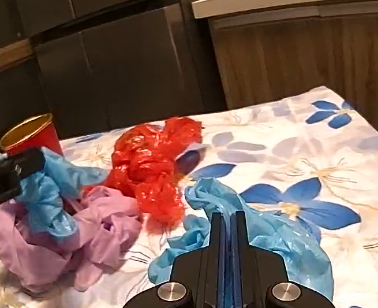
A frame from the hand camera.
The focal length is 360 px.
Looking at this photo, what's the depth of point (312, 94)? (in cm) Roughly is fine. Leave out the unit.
52
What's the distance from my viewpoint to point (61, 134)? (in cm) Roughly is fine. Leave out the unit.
141
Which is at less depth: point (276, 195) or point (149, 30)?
point (276, 195)
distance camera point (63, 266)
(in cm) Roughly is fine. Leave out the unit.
24
